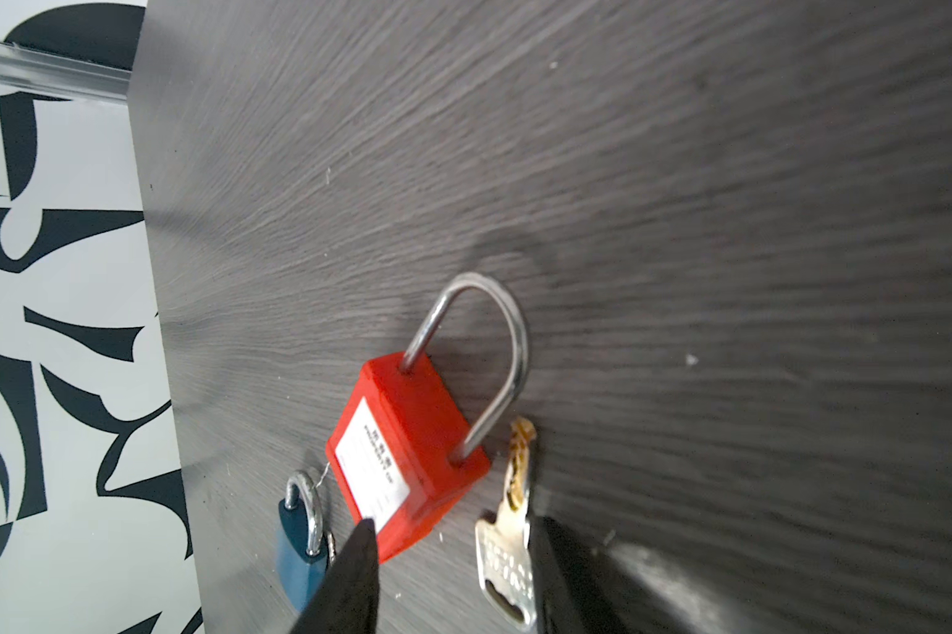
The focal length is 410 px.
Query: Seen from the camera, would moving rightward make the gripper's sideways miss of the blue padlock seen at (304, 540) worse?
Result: Yes
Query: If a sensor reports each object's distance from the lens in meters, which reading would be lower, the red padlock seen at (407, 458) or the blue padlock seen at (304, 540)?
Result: The red padlock
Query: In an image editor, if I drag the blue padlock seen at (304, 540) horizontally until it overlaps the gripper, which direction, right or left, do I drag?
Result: Right
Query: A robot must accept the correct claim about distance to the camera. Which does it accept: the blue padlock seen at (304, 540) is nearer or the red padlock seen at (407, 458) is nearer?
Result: The red padlock is nearer
